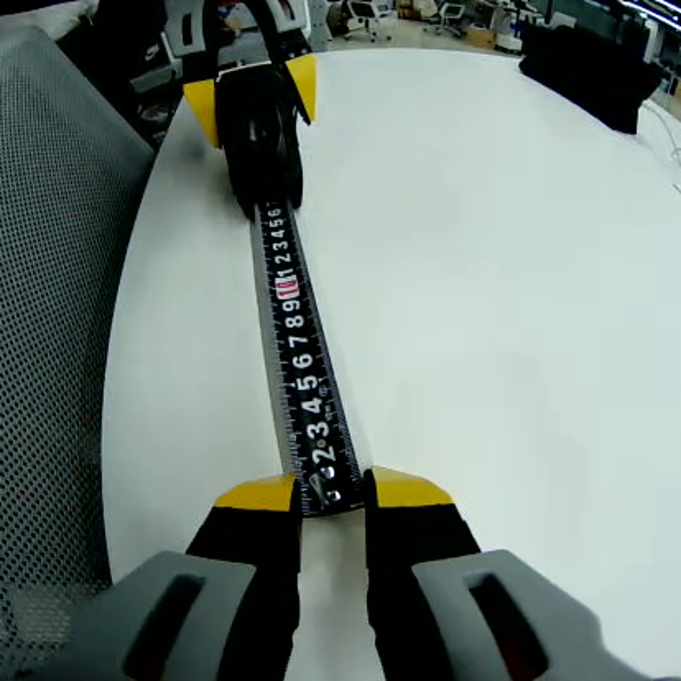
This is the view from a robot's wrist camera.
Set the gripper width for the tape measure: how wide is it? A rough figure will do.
1 inch

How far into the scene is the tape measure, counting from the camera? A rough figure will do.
5 inches

